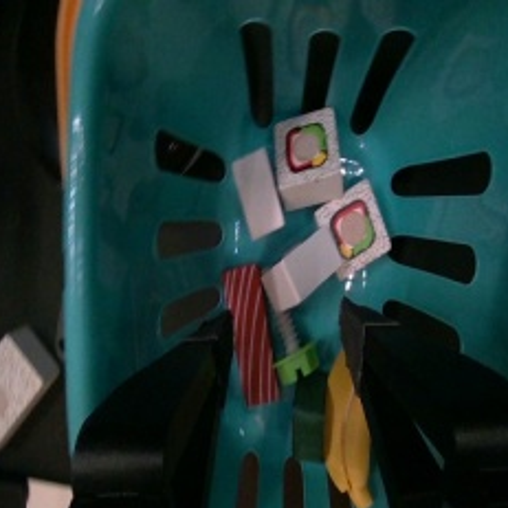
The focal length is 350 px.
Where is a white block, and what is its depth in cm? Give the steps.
Location: (254, 177)
Edges: (240, 199), (276, 189)
Apparent size = √((276 - 240)² + (199 - 189)²) = 37 px
Real size ≈ 2.3 cm
Depth = focal length × real size / apparent size = 350 × 2.3 / 37 = 21.8 cm
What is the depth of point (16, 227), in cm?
24.6
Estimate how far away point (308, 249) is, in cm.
21.6
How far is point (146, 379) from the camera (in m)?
0.09
